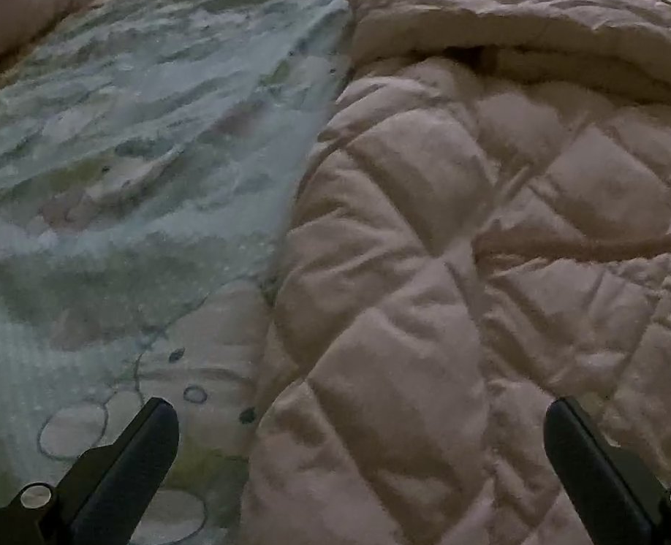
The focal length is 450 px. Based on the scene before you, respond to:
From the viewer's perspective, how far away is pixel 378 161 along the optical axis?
0.626 ft

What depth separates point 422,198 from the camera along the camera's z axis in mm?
184

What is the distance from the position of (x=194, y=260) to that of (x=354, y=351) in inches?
4.36

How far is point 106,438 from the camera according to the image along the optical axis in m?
0.157

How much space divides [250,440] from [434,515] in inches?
2.90

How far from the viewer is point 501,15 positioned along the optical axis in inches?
9.74

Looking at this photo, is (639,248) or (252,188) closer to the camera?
(639,248)

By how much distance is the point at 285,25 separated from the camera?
1.359 feet

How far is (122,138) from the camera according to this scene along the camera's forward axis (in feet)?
1.003

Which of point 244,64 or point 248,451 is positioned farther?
point 244,64

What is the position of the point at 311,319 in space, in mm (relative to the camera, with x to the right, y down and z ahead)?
(-8, 16, 152)

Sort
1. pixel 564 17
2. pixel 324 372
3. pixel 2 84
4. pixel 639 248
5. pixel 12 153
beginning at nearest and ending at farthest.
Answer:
pixel 324 372 → pixel 639 248 → pixel 564 17 → pixel 12 153 → pixel 2 84

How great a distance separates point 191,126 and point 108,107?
12.3 cm

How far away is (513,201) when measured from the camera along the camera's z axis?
0.198 meters

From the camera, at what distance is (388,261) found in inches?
6.43

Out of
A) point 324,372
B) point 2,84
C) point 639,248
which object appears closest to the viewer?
point 324,372

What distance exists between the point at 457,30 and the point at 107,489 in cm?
30.1

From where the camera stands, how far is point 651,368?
13.7 cm

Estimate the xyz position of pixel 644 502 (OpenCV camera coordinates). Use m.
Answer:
(0.056, 0.042, 0.060)

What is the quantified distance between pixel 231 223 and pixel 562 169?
0.568 feet

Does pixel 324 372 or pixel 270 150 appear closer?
pixel 324 372

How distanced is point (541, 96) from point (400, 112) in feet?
0.337

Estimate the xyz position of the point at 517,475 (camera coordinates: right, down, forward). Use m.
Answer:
(0.059, 0.067, 0.129)
